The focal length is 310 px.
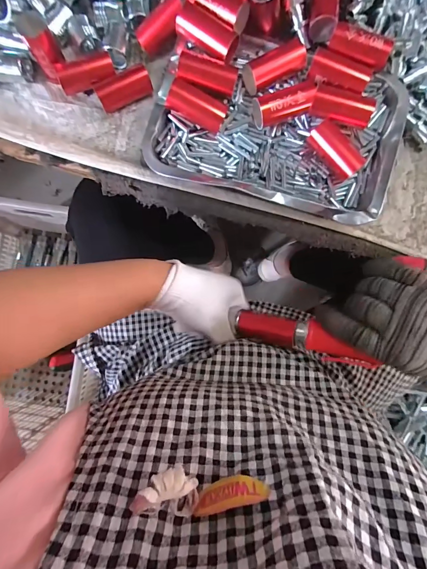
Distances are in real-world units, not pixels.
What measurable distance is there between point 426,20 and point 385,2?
54 mm

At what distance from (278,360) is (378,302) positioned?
0.348 feet

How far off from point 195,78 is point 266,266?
2.057 ft

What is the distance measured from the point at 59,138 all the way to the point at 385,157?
36.0 cm

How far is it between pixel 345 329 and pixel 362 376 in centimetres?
24.0

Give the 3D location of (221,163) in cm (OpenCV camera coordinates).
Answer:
(0.9, -13.6, 34.8)

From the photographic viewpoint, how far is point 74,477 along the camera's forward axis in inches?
7.00

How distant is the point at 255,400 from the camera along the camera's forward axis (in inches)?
9.43

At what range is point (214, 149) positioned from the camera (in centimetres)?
34.6

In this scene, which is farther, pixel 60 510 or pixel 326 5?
pixel 326 5

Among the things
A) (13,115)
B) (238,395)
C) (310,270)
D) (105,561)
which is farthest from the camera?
(310,270)

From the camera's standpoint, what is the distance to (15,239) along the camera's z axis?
92.8 centimetres

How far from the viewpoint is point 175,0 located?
1.053ft

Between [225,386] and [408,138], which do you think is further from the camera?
[408,138]

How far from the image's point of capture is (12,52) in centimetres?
34.0

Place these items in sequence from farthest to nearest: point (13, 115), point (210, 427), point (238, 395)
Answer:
point (13, 115)
point (238, 395)
point (210, 427)

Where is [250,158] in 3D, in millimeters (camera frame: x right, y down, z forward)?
(41, -139, 342)

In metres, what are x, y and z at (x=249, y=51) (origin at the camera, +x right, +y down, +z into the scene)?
(0.039, -0.257, 0.342)

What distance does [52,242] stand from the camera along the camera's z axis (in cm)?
93.0

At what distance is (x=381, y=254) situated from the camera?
349 mm

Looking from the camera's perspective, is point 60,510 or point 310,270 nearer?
point 60,510

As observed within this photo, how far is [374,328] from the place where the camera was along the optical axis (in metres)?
0.268

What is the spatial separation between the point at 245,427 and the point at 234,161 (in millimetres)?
268
